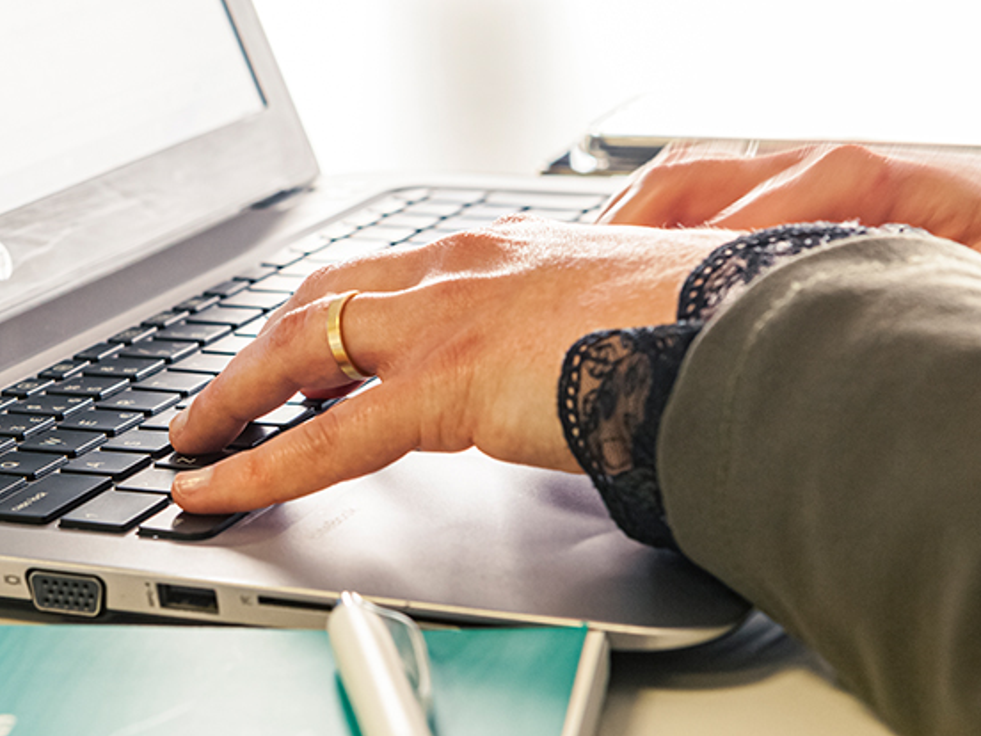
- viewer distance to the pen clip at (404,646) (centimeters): 46.0
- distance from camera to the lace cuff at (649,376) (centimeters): 48.3
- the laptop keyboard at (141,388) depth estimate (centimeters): 63.0
